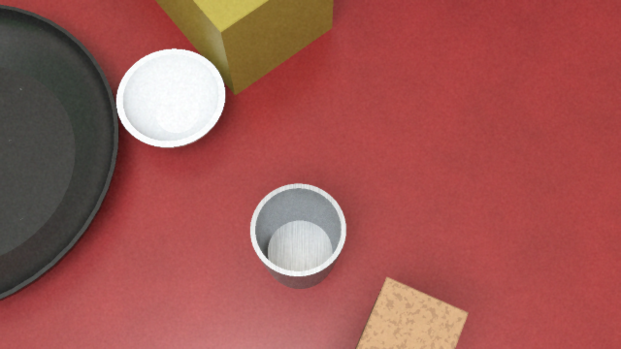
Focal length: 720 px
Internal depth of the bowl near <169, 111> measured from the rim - 2.9 centimetres
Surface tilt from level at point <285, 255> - 0°
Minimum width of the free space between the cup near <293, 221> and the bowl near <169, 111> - 7.9 centimetres
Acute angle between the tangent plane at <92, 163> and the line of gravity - 68°
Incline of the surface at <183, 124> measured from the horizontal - 1°
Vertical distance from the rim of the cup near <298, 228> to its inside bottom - 6.3 centimetres
